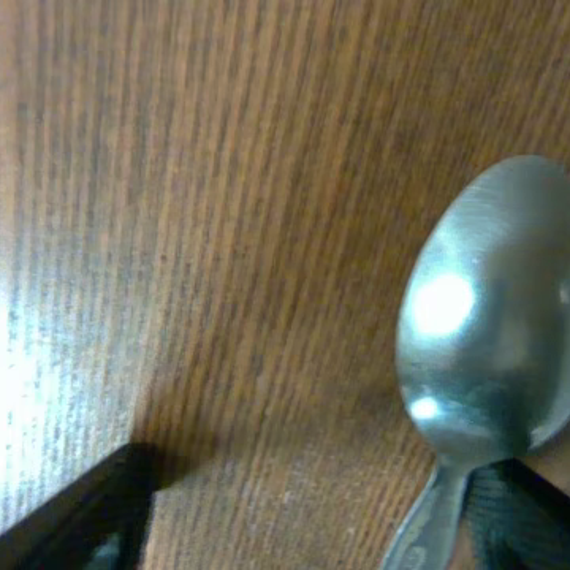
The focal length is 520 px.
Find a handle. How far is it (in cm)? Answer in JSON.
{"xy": [439, 507], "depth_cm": 9.7}
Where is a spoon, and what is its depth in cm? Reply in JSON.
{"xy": [502, 317], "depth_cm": 7.5}
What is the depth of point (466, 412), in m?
0.080
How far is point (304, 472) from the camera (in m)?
0.098
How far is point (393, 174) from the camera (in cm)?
7.5
